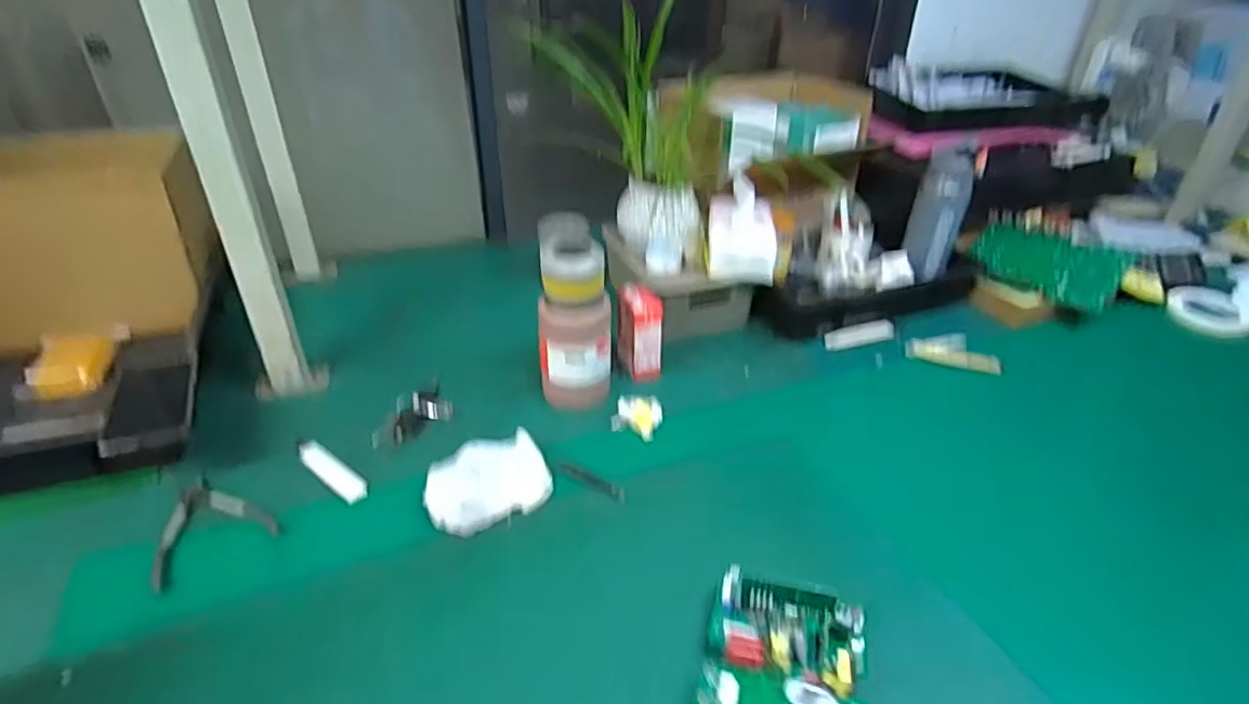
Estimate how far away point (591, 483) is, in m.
0.711
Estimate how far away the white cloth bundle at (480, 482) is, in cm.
69.5
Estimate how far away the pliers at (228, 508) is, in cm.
65.0
